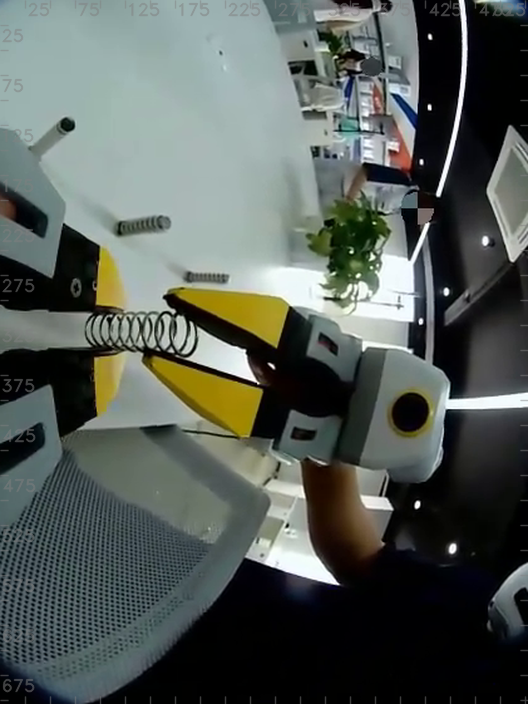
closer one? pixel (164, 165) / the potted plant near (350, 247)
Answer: Pixel (164, 165)
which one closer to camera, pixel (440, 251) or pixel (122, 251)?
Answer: Pixel (122, 251)
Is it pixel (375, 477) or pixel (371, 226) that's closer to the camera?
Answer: Pixel (371, 226)
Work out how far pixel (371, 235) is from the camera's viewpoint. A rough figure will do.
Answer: Around 737 mm
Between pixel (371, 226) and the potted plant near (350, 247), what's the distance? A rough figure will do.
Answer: Around 113 mm
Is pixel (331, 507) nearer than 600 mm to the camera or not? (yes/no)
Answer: Yes
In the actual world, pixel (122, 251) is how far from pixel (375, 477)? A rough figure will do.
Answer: Around 6006 mm
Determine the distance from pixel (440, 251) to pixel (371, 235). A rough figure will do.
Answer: Around 5087 mm
